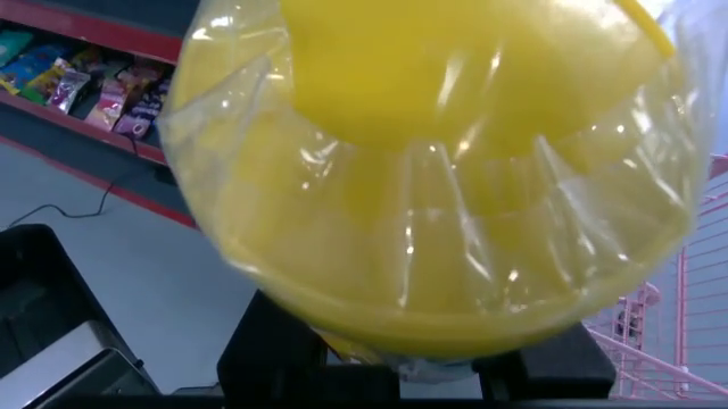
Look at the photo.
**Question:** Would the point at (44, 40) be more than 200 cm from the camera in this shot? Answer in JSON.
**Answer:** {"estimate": false}

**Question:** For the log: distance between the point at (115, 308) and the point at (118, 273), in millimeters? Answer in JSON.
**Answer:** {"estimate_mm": 133}

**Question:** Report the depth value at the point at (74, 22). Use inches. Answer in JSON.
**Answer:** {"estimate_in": 24}

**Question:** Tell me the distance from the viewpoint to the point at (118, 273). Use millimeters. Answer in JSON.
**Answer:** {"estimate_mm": 1404}

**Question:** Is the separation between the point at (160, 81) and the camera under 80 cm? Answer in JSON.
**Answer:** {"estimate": false}

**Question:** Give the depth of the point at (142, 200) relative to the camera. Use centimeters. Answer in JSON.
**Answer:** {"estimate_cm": 143}

